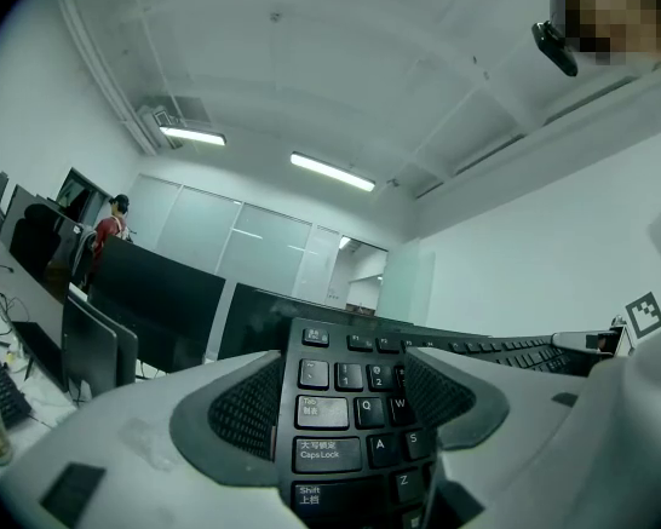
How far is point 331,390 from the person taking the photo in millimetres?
81

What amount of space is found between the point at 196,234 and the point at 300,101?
2.50m

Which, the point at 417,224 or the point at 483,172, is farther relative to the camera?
the point at 417,224

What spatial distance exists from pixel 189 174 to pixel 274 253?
7.098ft

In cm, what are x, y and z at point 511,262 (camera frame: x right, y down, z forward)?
(163.6, -1.4, 121.7)

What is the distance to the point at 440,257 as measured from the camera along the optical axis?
2207mm

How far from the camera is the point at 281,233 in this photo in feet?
9.29

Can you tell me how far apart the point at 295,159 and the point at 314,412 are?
2625mm

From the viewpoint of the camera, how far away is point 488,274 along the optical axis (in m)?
1.44

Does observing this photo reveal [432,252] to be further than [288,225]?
No

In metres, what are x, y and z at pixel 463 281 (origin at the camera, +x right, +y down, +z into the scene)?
(1.472, 0.197, 1.740)

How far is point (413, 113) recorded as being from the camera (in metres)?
1.75

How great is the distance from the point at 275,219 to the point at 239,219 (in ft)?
1.91

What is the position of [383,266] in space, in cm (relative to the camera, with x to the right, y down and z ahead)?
(99.7, 4.8, 336.3)

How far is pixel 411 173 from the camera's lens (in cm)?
293.5

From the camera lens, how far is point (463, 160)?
2175 mm

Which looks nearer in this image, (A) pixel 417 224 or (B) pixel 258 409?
(B) pixel 258 409

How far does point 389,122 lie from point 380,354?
9.429 feet

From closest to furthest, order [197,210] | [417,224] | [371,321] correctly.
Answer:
[371,321] → [197,210] → [417,224]

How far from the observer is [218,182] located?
8.902 ft

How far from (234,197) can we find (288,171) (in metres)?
1.04

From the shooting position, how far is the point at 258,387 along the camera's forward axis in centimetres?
6.4

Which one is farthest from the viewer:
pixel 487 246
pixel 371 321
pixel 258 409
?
pixel 487 246
